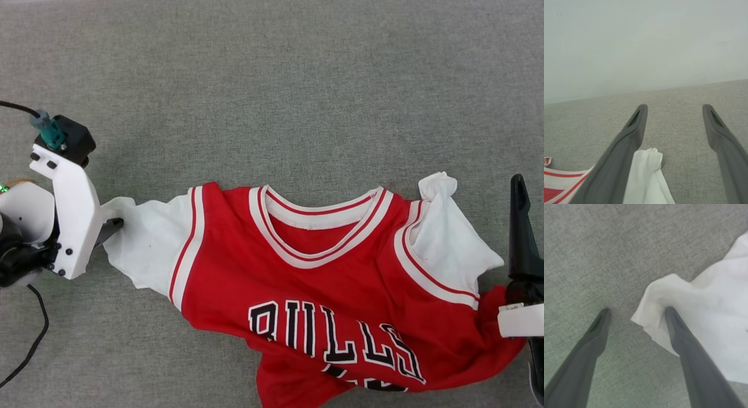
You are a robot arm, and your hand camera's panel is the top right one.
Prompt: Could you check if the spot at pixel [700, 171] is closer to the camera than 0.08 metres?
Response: no

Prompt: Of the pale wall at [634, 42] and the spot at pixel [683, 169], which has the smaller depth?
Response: the spot at pixel [683, 169]

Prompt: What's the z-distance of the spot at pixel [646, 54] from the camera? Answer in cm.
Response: 51.6 centimetres

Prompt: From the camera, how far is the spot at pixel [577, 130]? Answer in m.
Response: 0.308 metres

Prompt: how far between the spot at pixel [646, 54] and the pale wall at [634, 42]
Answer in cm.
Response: 5.7 centimetres

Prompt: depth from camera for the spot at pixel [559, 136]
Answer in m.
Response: 0.307 metres

